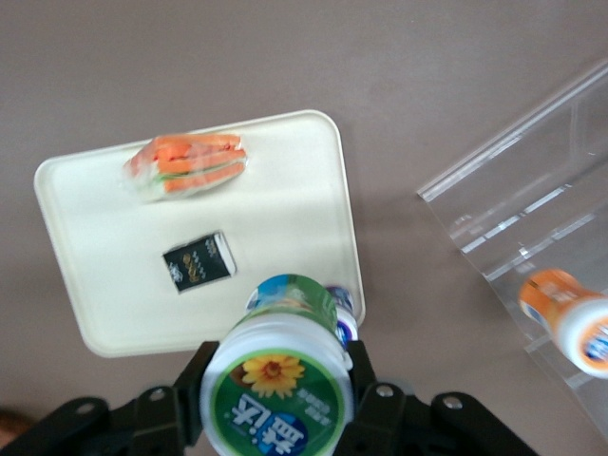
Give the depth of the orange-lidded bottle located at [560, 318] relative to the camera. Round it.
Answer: I'd estimate 27 centimetres.
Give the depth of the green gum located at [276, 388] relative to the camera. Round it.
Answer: I'd estimate 12 centimetres.
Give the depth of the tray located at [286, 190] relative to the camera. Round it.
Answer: I'd estimate 43 centimetres.
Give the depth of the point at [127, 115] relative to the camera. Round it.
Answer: I'd estimate 43 centimetres.
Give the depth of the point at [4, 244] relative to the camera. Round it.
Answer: I'd estimate 49 centimetres.
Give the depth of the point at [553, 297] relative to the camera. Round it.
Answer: I'd estimate 29 centimetres.
